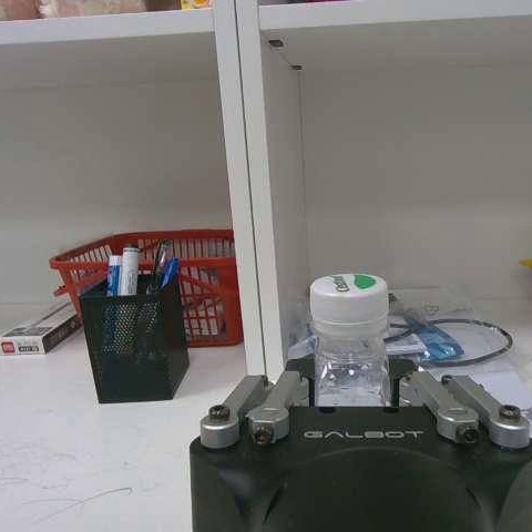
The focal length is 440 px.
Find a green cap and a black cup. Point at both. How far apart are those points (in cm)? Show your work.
Green cap: at (349, 298), depth ≈ 17.7 cm
Black cup: at (132, 340), depth ≈ 40.3 cm
Difference in the image plane ≈ 19.8 cm
Depth difference = 40.3 - 17.7 = 22.6 cm
Distance = √(difference in the image plane² + depth difference²) = √(19.8² + 22.6²) = 30.0 cm
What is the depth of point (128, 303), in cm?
39.3
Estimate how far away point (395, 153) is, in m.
0.605
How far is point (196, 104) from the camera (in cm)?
60.4
